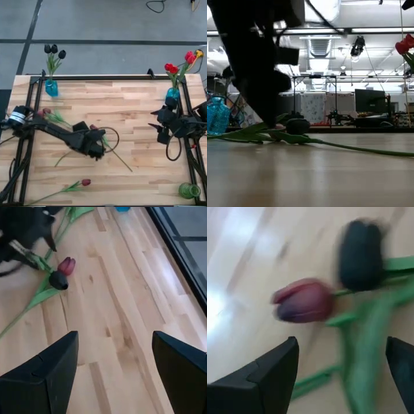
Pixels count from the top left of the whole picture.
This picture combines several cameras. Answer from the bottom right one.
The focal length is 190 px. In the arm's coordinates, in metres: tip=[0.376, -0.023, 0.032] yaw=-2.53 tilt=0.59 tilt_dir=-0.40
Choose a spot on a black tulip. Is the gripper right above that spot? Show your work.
Black tulip: pixel (360, 246)
Spot straight below the gripper: (354, 343)
Offset right in the picture: about 0.012 m
Offset up in the picture: about 0.057 m
Picture right, in the arm's axes = (cos(yaw), sin(yaw)) = (cos(-2.53), sin(-2.53)) = (-0.819, -0.574)
Picture up, in the arm's axes = (-sin(yaw), cos(yaw)) = (0.574, -0.819)
Move = offset right * picture right + offset up * picture up = 0.012 * (-0.819, -0.574) + 0.057 * (0.574, -0.819) = (0.023, -0.054) m
New position = tip + move = (0.376, -0.023) + (0.023, -0.054) = (0.399, -0.077) m
Length of the move = sqrt(0.023^2 + (-0.054)^2) = 0.059 m
Lined up (within 0.02 m)? 0.059 >= 0.02, so no
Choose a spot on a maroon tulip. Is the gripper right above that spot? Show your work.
Maroon tulip: pixel (303, 300)
Spot straight below the gripper: (354, 343)
Offset right in the picture: about -0.030 m
Offset up in the picture: about 0.029 m
Picture right, in the arm's axes = (cos(yaw), sin(yaw)) = (cos(-2.53), sin(-2.53)) = (-0.819, -0.574)
Picture up, in the arm's axes = (-sin(yaw), cos(yaw)) = (0.574, -0.819)
Move = offset right * picture right + offset up * picture up = -0.030 * (-0.819, -0.574) + 0.029 * (0.574, -0.819) = (0.041, -0.007) m
New position = tip + move = (0.376, -0.023) + (0.041, -0.007) = (0.417, -0.030) m
Length of the move = sqrt(0.041^2 + (-0.007)^2) = 0.042 m
Lined up (within 0.02 m)? 0.042 >= 0.02, so no
